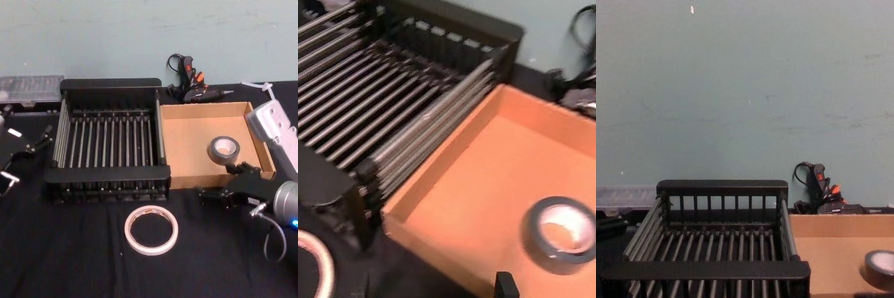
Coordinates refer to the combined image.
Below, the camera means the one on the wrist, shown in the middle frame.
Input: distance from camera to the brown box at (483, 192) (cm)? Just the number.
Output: 29.9
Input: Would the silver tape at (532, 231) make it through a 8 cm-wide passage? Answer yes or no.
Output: yes
